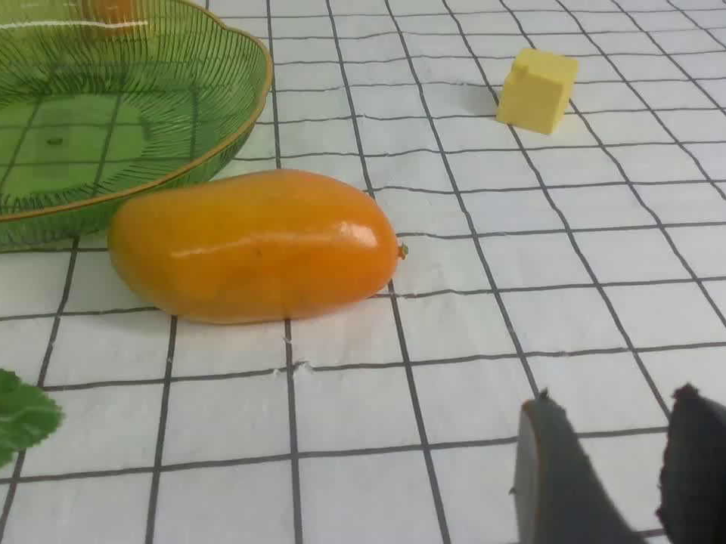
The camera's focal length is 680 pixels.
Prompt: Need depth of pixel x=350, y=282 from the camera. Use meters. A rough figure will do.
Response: That's 0.28 meters.

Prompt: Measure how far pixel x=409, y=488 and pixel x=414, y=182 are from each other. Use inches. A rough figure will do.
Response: 7 inches

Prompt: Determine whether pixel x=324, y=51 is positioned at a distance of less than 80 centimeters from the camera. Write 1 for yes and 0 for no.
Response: 1

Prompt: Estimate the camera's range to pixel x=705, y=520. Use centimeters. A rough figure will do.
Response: I'd estimate 10 centimeters.

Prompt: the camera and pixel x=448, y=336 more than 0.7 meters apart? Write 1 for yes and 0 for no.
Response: 0

